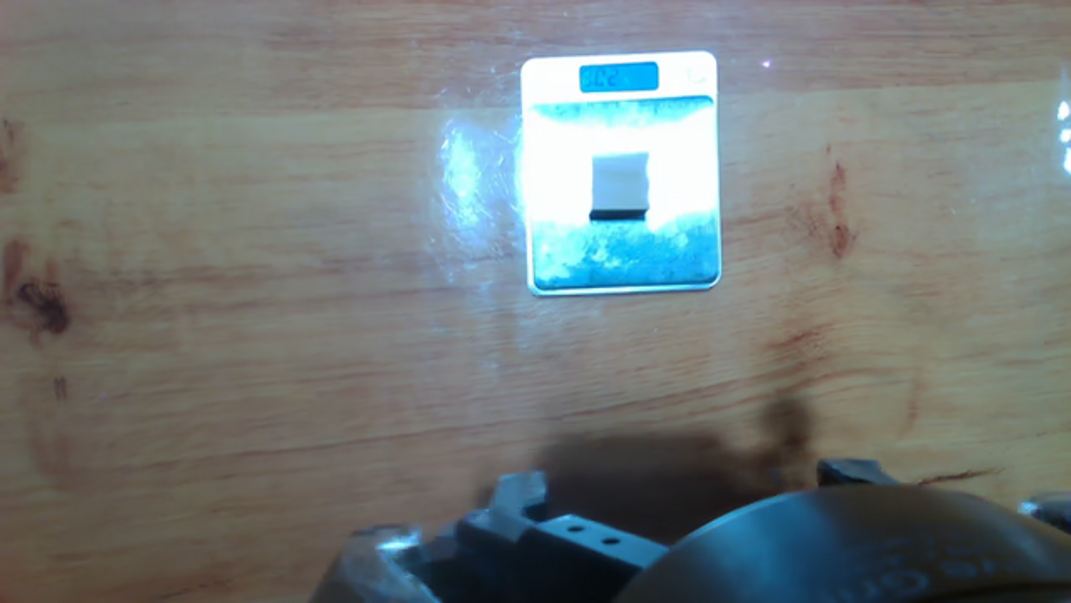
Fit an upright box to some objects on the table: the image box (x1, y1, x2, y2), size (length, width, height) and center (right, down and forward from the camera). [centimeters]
- digital scale: [519, 52, 721, 295]; [12.8, 10.7, 4.1]; [4.6, -6.9, 40.3] cm

